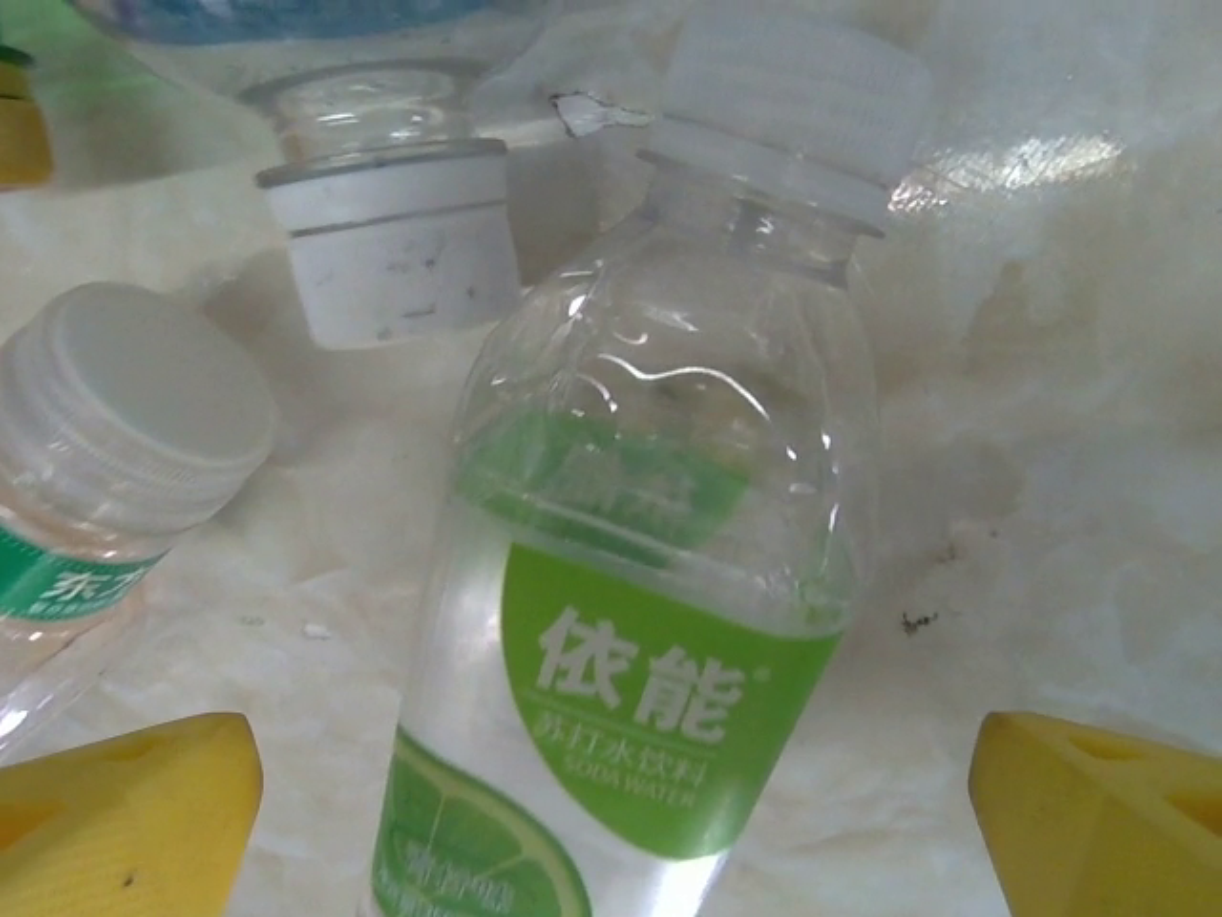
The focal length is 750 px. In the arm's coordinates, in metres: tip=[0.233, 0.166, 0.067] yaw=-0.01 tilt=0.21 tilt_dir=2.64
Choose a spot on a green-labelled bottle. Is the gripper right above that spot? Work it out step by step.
Green-labelled bottle: pixel (659, 629)
Spot straight below the gripper: (620, 734)
Gap right in the picture ≈ 0.005 m
Gap up in the picture ≈ 0.016 m
Picture right, in the arm's axes = (cos(yaw), sin(yaw)) = (cos(-0.01), sin(-0.01)) = (1.000, -0.010)
Picture up, in the arm's axes = (-sin(yaw), cos(yaw)) = (0.010, 1.000)
Move = gap right × picture right + gap up × picture up = 0.005 × (1.000, -0.010) + 0.016 × (0.010, 1.000) = (0.005, 0.016) m
Goal = tip + move = (0.233, 0.166) + (0.005, 0.016) = (0.238, 0.182) m
Length of the move = √(0.005² + 0.016²) = 0.017 m
Lined up (within 0.02 m)? 0.017 < 0.02, so yes
